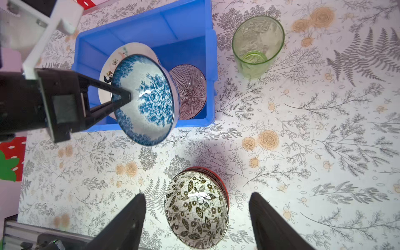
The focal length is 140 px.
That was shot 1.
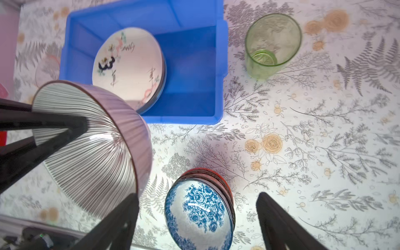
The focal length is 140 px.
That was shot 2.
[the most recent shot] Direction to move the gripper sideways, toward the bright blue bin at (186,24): left.
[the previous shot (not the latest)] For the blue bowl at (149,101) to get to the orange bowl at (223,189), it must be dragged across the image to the right.
